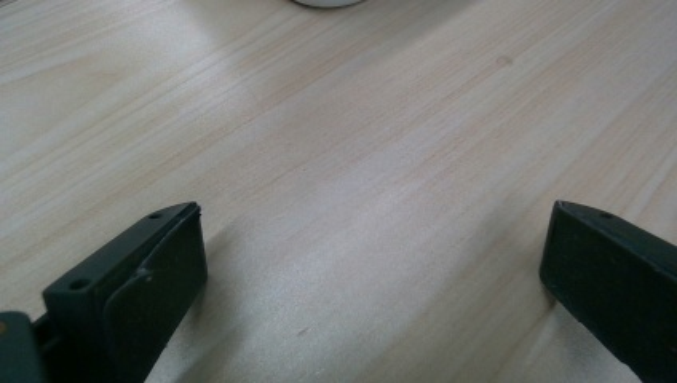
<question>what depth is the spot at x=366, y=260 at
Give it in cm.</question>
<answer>about 9.8 centimeters</answer>
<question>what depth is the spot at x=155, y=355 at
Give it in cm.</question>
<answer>about 6.7 centimeters</answer>
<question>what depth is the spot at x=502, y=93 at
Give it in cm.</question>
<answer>about 12.6 centimeters</answer>
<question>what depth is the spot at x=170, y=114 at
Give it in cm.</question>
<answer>about 12.1 centimeters</answer>
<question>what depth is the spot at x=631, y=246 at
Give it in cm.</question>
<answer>about 6.2 centimeters</answer>
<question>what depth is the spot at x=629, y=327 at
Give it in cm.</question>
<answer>about 6.3 centimeters</answer>
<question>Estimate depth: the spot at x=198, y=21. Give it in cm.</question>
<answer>about 14.2 centimeters</answer>
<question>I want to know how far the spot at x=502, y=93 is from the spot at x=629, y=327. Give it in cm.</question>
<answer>about 8.8 centimeters</answer>
